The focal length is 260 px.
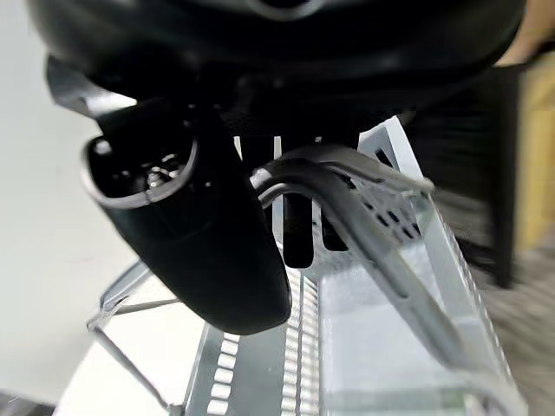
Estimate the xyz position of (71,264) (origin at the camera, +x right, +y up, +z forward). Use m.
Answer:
(-0.575, -0.133, 0.734)

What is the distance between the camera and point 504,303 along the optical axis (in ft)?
2.00

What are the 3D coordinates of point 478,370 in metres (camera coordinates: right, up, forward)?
(0.110, -0.084, 0.142)

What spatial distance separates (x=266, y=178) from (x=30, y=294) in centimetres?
93.4

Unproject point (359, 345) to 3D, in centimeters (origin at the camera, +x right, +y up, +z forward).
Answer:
(11.2, -17.4, 35.6)

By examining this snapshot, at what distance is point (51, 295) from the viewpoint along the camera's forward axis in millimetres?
731

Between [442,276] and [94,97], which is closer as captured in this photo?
[94,97]

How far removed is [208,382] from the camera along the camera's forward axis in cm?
25.3

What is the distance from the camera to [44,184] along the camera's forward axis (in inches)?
25.90

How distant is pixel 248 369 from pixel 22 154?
0.74 m

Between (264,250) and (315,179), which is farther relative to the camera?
(315,179)

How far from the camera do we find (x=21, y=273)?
68.6 cm

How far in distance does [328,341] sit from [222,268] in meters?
0.38

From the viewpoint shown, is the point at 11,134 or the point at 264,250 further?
the point at 11,134

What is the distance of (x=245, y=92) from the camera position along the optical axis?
0.06 m

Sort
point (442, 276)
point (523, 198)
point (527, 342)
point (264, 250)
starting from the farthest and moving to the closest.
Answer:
1. point (527, 342)
2. point (523, 198)
3. point (442, 276)
4. point (264, 250)

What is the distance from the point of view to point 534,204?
1.634ft

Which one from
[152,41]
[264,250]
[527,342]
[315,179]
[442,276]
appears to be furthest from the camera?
[527,342]

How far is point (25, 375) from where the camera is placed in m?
0.76

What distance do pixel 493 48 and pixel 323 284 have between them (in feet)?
1.40

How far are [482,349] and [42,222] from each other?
900 millimetres

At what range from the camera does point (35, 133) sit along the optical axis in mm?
622
